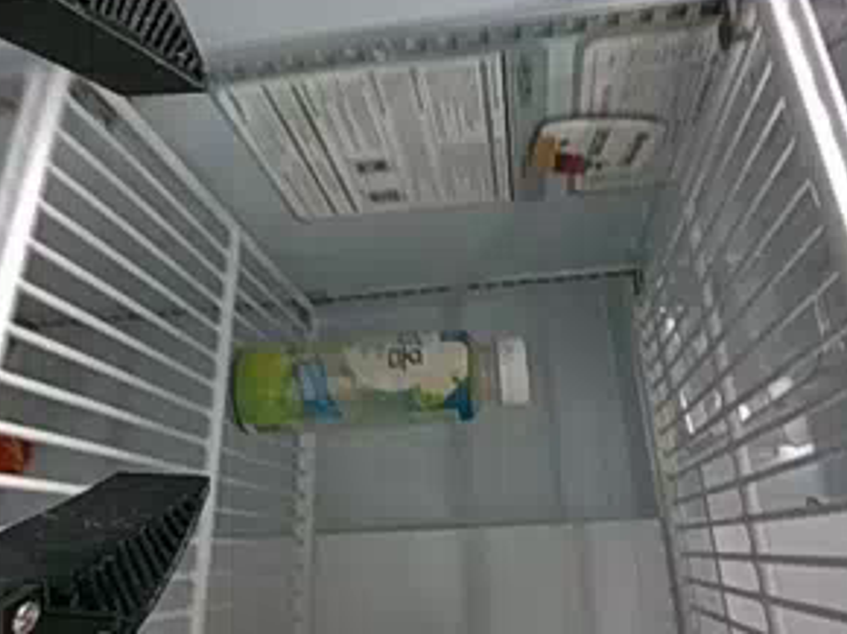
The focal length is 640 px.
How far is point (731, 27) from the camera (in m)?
0.263
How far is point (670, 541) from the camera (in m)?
0.450
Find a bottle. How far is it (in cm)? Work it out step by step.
Location: (416, 378)
Edges: (235, 391), (526, 370)
Size in the image = √((526 − 235)² + (391 − 370)²) = 292 px
Actual size ≈ 17.3 cm
Depth = focal length × actual size / size in the image = 640 × 17.3 / 292 = 37.9 cm
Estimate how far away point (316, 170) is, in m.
0.374
